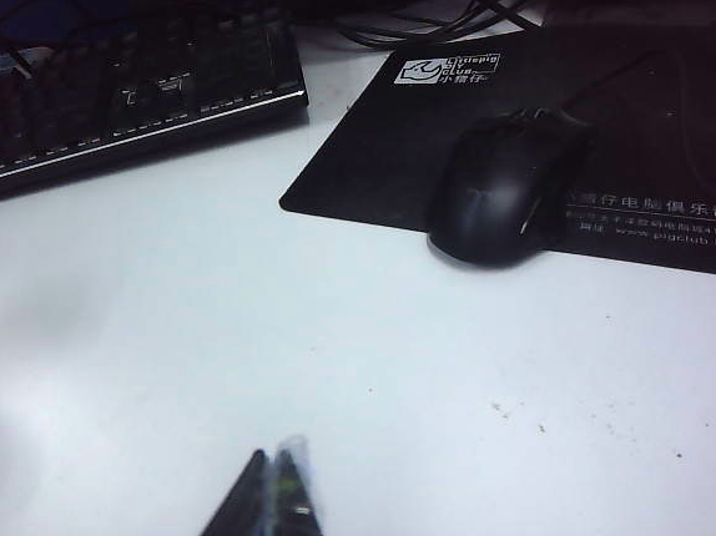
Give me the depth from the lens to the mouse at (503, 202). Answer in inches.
The mouse at (503, 202) sits about 10 inches away.
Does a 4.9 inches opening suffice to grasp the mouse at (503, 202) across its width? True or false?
true
